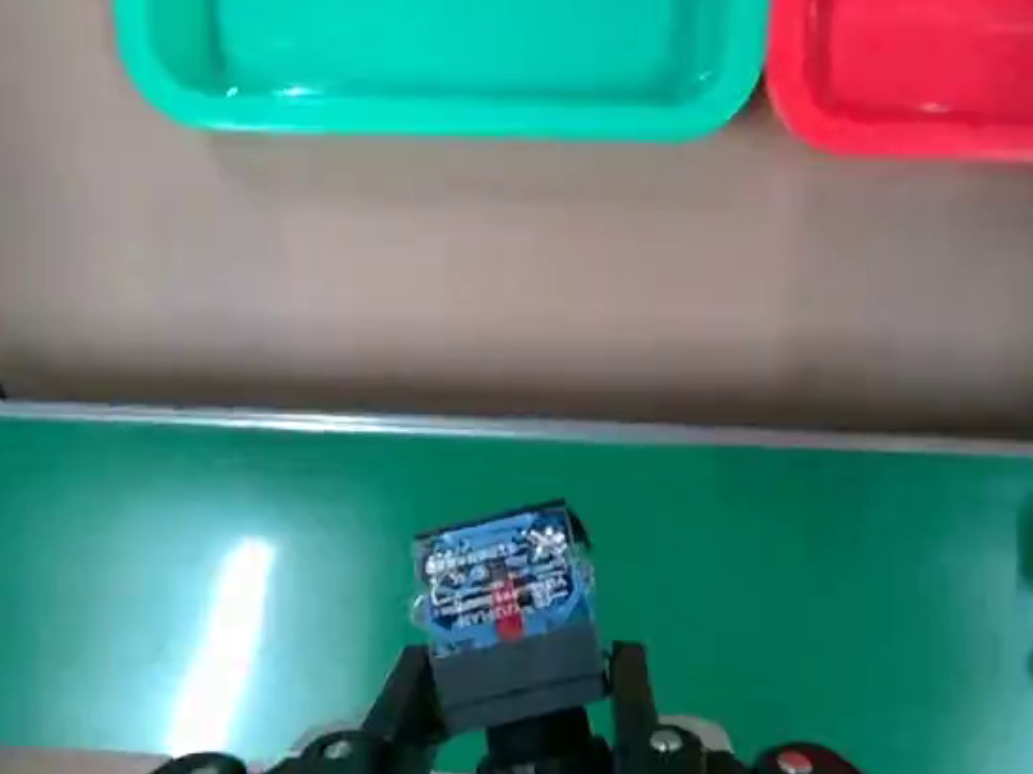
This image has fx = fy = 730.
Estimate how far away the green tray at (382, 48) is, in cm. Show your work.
Actual span ≈ 26.3 cm
Edges: (121, 50), (762, 50)
Span in pixels = 762 − 121 = 641 px
Distance = focal length × actual span ÷ span in pixels = 730 × 26.3 ÷ 641 = 30.0 cm
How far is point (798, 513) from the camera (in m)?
0.28
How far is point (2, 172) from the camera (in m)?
0.34
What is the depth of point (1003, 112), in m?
0.31
